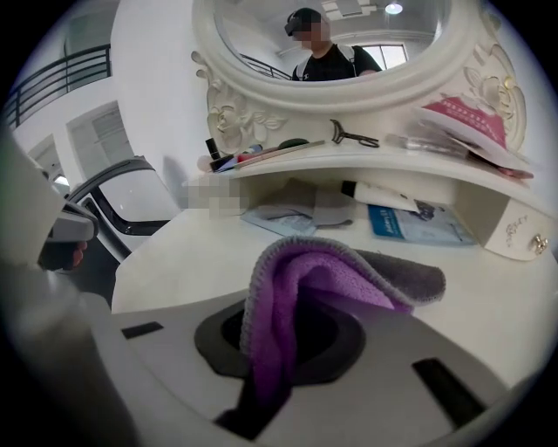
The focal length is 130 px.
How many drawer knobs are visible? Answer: There is one drawer knob visible.
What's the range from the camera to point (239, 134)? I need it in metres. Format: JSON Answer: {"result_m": 0.259}
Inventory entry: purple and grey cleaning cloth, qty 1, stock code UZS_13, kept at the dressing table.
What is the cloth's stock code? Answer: UZS_13
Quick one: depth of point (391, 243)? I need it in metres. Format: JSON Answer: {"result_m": 0.122}
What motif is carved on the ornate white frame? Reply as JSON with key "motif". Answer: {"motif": "flowers"}
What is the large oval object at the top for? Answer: Seeing your reflection
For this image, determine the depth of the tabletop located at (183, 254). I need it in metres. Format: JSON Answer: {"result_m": 0.202}
